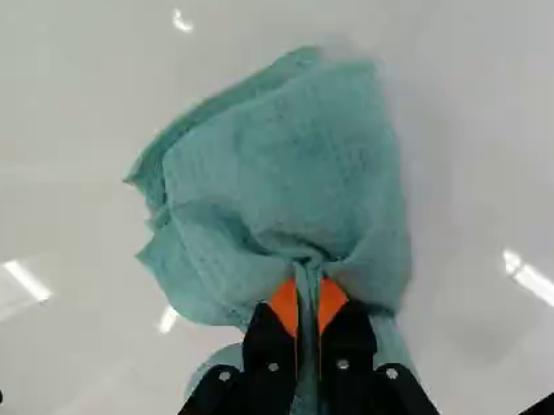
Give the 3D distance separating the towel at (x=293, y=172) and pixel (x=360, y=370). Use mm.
My estimate is 103 millimeters.
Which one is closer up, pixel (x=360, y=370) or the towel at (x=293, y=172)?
Pixel (x=360, y=370).
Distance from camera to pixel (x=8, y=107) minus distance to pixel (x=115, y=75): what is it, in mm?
61 millimeters more distance.
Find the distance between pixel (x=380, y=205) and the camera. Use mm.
The camera is 165 millimeters from pixel (x=380, y=205).
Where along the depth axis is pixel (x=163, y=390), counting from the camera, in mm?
About 317 millimeters from the camera.
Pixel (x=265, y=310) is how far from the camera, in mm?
That's 138 millimeters.
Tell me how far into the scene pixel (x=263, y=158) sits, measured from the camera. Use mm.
It's about 177 millimeters away.
